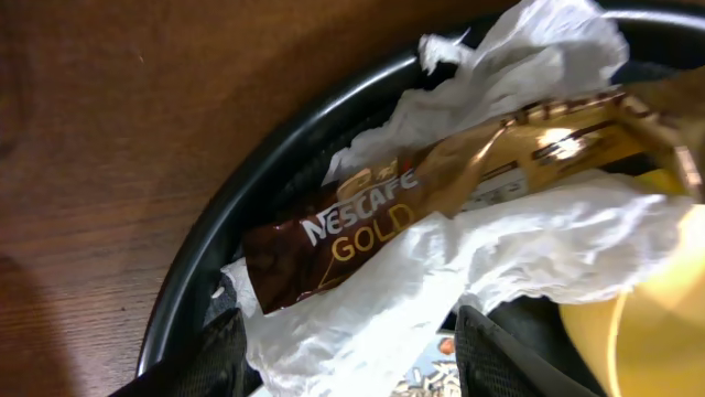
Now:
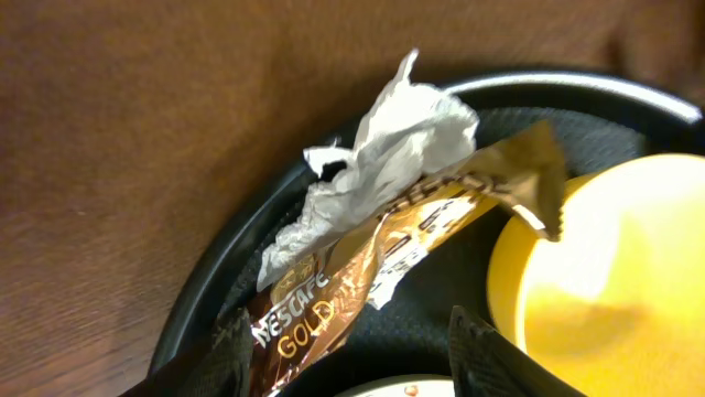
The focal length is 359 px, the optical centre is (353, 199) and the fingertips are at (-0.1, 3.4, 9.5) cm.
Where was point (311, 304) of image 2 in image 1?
[388, 206]
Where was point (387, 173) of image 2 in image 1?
[507, 84]
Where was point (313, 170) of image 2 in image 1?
[424, 63]
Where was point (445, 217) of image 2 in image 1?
[565, 152]
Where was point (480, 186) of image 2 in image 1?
[643, 113]
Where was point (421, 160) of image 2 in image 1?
[559, 73]
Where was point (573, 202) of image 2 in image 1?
out of view
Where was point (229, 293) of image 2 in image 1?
[280, 193]
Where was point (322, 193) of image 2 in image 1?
[419, 100]
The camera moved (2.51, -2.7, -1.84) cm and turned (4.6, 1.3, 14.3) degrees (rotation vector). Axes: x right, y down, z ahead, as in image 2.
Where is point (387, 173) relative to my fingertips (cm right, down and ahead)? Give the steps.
Same point in image 1: (507, 84)
Lens distortion: small
With the camera's turn undone = (507, 84) rotated by (-4.6, -1.3, -14.3) degrees = (465, 84)
Disparity in y = 84 - 173 = -89 px
Pixels from centre = 84 - 199 = -115 px
Depth = (focal length * move down - pixels from centre * move ahead) / disparity = (359 * (-2.7) - (-115) * (-1.84)) / (-89) = (-969.3 - 211.6) / (-89) = -1180.9 / (-89) = 13.3 cm
Right of the camera = (x - centre x) * depth / focal length = (387 - 353) * 13.3 / 359 = 1.3 cm
Down from the camera = (y - centre y) * depth / focal length = (173 - 199) * 13.3 / 359 = -1.0 cm
From the fingertips = (right, down, depth) - fingertips = (1.3, -1.0, 13.3) - (-0.1, 3.4, 9.5) = (1.4, -4.4, 3.8) cm
If I closed now, would that point be between the fingertips? no
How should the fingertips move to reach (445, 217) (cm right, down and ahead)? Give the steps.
Same point in image 1: (565, 152)
Lens distortion: small
With the camera's turn undone = (565, 152) rotated by (-4.6, -1.3, -14.3) degrees = (538, 133)
Disparity in x = 538 - 445 = 93 px
Pixels from centre = 538 - 353 = 185 px
Depth = (focal length * move right - pixels from centre * move ahead) / disparity = (359 * 2.51 - 185 * (-1.84)) / 93 = (901.09 - (-340.4)) / 93 = 1241.49 / 93 = 13.3 cm
Right of the camera = (x - centre x) * depth / focal length = (445 - 353) * 13.3 / 359 = 3.4 cm
Down from the camera = (y - centre y) * depth / focal length = (217 - 199) * 13.3 / 359 = 0.7 cm
From the fingertips = (right, down, depth) - fingertips = (3.4, 0.7, 13.3) - (-0.1, 3.4, 9.5) = (3.5, -2.7, 3.8) cm
If I closed now, would that point be between the fingertips? no
